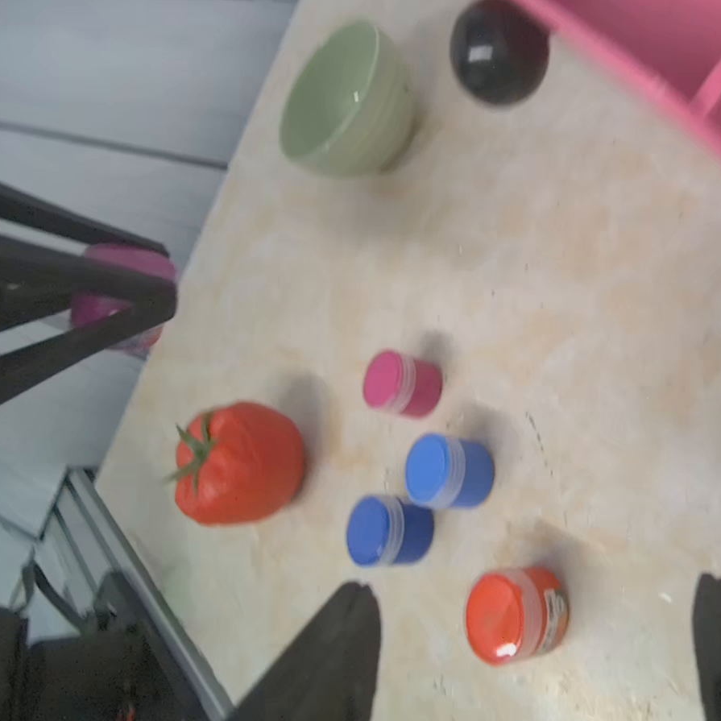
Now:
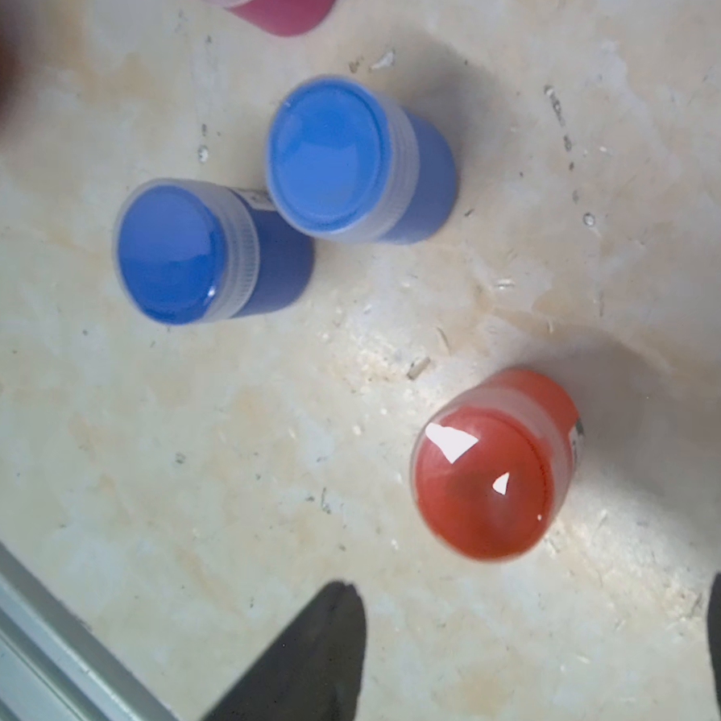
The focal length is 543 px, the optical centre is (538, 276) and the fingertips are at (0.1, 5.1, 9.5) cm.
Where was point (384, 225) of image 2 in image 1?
[453, 495]
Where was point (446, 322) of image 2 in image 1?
[495, 548]
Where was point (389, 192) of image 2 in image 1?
[451, 477]
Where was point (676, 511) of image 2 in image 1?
[624, 644]
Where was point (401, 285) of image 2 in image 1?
[473, 533]
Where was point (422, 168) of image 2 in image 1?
[468, 463]
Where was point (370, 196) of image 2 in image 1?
[443, 480]
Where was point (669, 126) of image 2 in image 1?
[579, 418]
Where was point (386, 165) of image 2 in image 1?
[448, 465]
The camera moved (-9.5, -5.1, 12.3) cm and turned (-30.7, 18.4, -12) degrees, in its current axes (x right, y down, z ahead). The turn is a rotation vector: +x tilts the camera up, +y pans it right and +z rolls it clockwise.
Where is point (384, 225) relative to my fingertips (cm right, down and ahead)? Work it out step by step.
Match in image 1: (453, 495)
Lens distortion: small
Without the rotation = (453, 495) rotated by (30.7, -18.4, 12) degrees = (250, 156)
Parallax in x = 250 − 384 = -134 px
Pixels from centre = 250 − 538 = -288 px
Depth = (focal length × move right − pixels from centre × move ahead) ÷ parallax = (543 × (-9.5) − (-288) × 12.3) ÷ (-134) = (-5158.5 − (-3542.4)) ÷ (-134) = -1616.1 ÷ (-134) = 12.1 cm
Right of the camera = (x − centre x) × depth ÷ focal length = (384 − 538) × 12.1 ÷ 543 = -3.4 cm
Down from the camera = (y − centre y) × depth ÷ focal length = (225 − 276) × 12.1 ÷ 543 = -1.1 cm
Offset = (right, down, depth) − fingertips = (-3.4, -1.1, 12.1) − (0.1, 5.1, 9.5) = (-3.5, -6.2, 2.6) cm
Is that point where the fingertips would close? no
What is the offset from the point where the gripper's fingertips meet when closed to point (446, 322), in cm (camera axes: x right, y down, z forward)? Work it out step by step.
Match in image 1: (495, 548)
Lens distortion: small
Without the rotation = (495, 548) rotated by (30.7, -18.4, 12) degrees = (294, 213)
Parallax in x = 294 − 446 = -152 px
Pixels from centre = 294 − 538 = -244 px
Depth = (focal length × move right − pixels from centre × move ahead) ÷ parallax = (543 × (-9.5) − (-244) × 12.3) ÷ (-152) = (-5158.5 − (-3001.2)) ÷ (-152) = -2157.3 ÷ (-152) = 14.2 cm
Right of the camera = (x − centre x) × depth ÷ focal length = (446 − 538) × 14.2 ÷ 543 = -2.4 cm
Down from the camera = (y − centre y) × depth ÷ focal length = (322 − 276) × 14.2 ÷ 543 = 1.2 cm
Offset = (right, down, depth) − fingertips = (-2.4, 1.2, 14.2) − (0.1, 5.1, 9.5) = (-2.5, -3.9, 4.7) cm
Is that point where the fingertips would close? no
